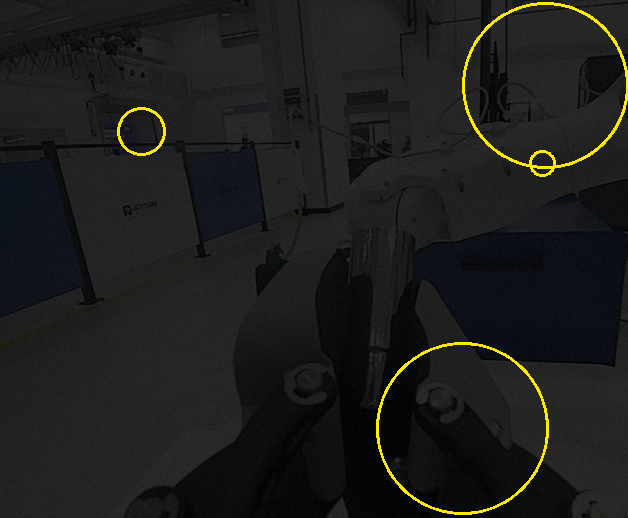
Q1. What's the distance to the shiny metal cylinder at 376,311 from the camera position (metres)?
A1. Around 0.11 m

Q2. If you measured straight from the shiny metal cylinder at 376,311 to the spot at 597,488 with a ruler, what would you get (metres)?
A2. Around 0.47 m

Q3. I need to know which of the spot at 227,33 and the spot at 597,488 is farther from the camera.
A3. The spot at 227,33

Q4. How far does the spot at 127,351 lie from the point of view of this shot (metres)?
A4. Around 2.53 m

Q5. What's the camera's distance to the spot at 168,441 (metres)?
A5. Around 1.64 m

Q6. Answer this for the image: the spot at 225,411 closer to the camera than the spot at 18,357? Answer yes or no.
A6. Yes

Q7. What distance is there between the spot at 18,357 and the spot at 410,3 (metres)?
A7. Around 8.37 m

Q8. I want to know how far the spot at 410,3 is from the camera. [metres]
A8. Around 8.10 m

